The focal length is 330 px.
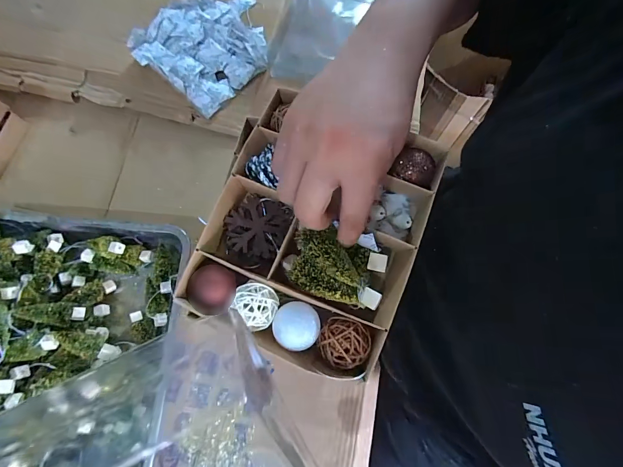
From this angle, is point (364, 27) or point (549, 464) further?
point (364, 27)

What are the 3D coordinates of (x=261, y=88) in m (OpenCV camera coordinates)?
(-0.090, -0.263, 0.598)

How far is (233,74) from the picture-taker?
591 mm

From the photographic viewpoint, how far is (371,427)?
1.655ft

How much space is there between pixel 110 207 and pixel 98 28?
372mm

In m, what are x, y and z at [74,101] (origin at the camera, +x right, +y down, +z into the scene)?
(-0.433, -0.241, 0.602)

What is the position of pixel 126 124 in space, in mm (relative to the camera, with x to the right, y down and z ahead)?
(-314, -186, 561)

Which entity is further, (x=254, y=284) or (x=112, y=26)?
(x=112, y=26)

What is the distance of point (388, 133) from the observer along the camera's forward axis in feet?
0.648

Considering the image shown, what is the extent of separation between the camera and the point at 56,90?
604mm

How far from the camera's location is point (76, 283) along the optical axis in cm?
51.1

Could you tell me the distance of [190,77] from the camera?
0.582 meters

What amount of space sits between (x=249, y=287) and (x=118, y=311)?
39.1 cm

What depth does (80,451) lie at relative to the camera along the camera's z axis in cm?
44.9

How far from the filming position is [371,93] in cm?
20.8

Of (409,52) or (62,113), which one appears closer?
(409,52)

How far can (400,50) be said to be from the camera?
225 millimetres

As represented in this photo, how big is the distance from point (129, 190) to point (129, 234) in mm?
88

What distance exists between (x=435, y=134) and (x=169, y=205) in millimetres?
645

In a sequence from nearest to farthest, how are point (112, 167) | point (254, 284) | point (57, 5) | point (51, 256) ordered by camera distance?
point (254, 284), point (51, 256), point (112, 167), point (57, 5)

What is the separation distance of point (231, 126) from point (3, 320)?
435mm

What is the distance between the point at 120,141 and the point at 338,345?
51.9 cm

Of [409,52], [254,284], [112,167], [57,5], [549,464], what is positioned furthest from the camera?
[57,5]
